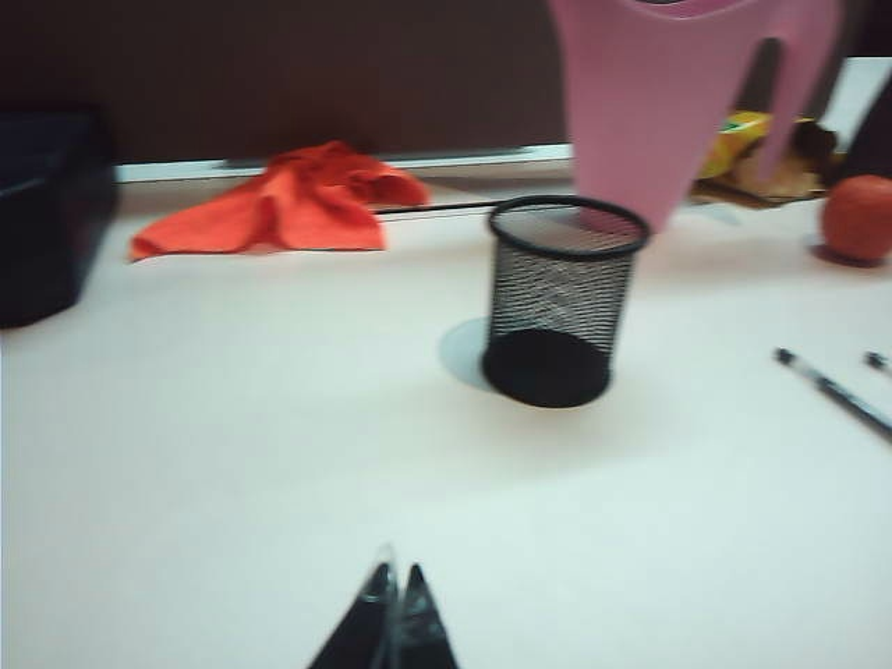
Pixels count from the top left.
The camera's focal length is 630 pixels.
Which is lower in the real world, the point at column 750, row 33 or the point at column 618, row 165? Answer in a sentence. The one that's lower is the point at column 618, row 165.
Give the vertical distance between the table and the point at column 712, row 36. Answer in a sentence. The point at column 712, row 36 is 0.170 m above the table.
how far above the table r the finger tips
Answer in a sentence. The tool tip's height over the table is 0.140 m.
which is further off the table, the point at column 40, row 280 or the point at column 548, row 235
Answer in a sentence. Of the point at column 40, row 280 and the point at column 548, row 235, the point at column 548, row 235 is higher.
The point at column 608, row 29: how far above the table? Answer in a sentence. Measured up from the table, the point at column 608, row 29 is at 0.170 m.
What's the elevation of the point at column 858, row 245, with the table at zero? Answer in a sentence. Measured up from the table, the point at column 858, row 245 is at 0.019 m.
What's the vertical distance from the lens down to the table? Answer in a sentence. The lens's height over the table is 0.223 m.
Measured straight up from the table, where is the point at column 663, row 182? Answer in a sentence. The point at column 663, row 182 is 0.051 m above the table.
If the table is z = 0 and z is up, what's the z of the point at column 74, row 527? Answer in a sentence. The point at column 74, row 527 is 0.000 m above the table.
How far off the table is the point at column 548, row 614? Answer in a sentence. Measured up from the table, the point at column 548, row 614 is at 0.000 m.
